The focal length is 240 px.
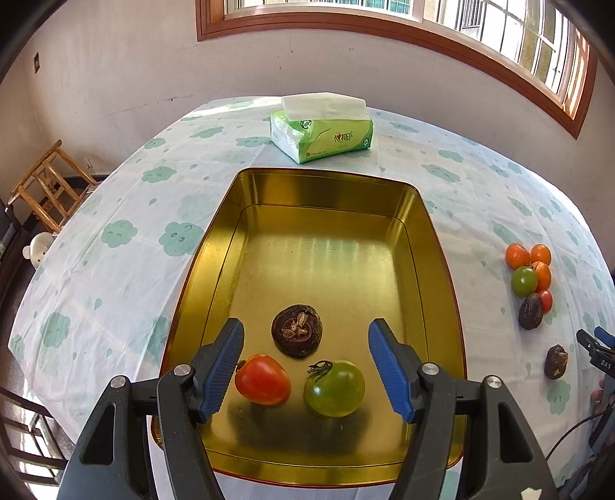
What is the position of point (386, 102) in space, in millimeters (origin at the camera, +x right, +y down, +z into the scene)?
(269, -533, 628)

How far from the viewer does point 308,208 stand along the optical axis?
0.25 metres

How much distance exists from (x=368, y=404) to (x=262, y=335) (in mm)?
94

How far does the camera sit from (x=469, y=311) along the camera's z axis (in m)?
0.18

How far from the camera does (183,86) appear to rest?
0.69m

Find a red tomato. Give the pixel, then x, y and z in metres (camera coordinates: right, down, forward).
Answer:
(262,379), at (-0.026, 0.070, 0.126)

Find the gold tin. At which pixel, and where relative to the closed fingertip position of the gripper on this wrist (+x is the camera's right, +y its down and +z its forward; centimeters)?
(330, 246), offset (2.3, -4.9, 9.2)

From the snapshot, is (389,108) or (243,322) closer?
(243,322)

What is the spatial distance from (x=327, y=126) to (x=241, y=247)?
0.20m

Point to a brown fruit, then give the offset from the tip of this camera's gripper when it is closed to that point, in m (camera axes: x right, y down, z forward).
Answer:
[296, 330], offset (-0.006, 0.011, 0.021)

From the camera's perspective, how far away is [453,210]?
0.27 m

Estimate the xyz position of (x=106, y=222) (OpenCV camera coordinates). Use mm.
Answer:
(-277, -54, 238)

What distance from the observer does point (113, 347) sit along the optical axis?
14.9 cm

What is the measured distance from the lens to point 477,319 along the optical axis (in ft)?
0.59

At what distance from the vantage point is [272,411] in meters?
0.14

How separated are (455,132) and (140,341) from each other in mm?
971

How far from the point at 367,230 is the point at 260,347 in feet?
0.50

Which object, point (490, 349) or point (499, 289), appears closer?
point (490, 349)

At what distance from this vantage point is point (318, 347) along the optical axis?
16.7 centimetres

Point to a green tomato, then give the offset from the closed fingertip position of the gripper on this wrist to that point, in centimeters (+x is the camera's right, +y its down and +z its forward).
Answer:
[335,389], offset (1.7, 3.8, -0.9)

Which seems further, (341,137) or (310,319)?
(341,137)
